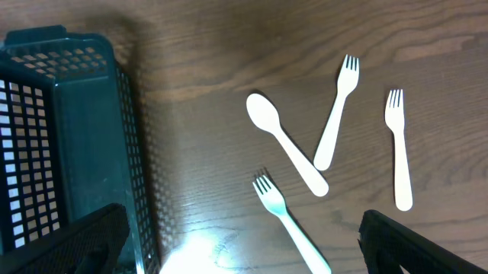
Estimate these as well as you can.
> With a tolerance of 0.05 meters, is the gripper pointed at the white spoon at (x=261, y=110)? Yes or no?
Yes
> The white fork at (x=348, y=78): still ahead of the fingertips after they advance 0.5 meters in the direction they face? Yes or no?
No
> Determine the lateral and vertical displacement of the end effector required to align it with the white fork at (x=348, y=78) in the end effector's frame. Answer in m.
0.138 right, 0.005 up
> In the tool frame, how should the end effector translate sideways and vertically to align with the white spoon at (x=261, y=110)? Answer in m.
0.024 right, 0.031 down
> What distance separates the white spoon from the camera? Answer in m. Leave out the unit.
0.317
